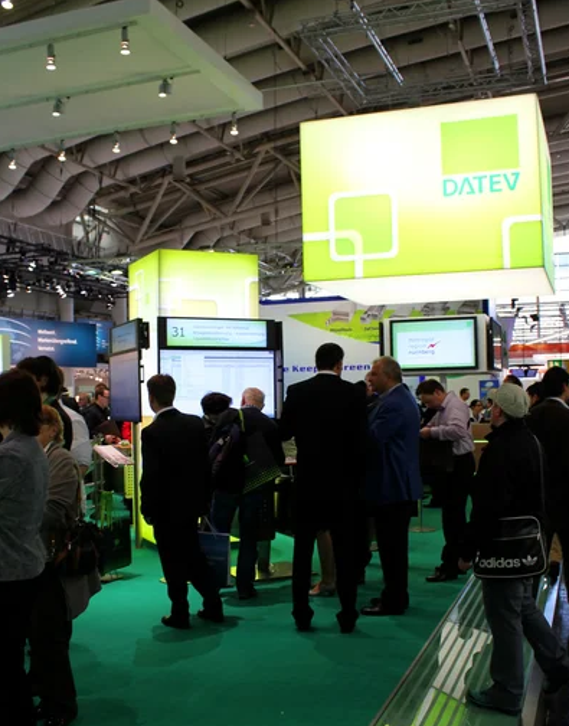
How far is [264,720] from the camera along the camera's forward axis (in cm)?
292

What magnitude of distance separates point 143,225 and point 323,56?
842cm

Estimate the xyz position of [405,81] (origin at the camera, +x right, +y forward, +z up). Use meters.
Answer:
(1.65, 10.63, 3.83)

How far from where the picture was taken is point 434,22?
795cm

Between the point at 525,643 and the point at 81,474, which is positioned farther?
the point at 525,643

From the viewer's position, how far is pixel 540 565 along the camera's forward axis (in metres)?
2.83

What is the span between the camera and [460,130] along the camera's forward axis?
521 cm

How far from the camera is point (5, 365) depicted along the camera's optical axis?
12.7 metres

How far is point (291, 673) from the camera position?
136 inches

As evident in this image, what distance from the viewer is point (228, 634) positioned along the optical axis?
4064 millimetres

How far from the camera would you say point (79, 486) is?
3.01 metres

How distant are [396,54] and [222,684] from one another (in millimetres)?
8724

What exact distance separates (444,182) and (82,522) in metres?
3.41

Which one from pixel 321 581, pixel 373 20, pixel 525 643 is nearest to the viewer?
pixel 525 643

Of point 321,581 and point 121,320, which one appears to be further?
point 121,320

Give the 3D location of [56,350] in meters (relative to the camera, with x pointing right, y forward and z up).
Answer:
(-5.09, 17.39, 0.27)

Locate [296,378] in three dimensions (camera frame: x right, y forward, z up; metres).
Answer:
(0.15, 10.36, -0.20)

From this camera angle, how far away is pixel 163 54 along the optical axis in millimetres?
5399

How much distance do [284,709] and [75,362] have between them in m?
15.5

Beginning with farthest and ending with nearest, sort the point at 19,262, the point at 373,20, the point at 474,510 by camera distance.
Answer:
1. the point at 19,262
2. the point at 373,20
3. the point at 474,510

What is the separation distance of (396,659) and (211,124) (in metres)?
9.70

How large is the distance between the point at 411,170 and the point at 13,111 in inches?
139

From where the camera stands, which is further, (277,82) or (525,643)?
(277,82)
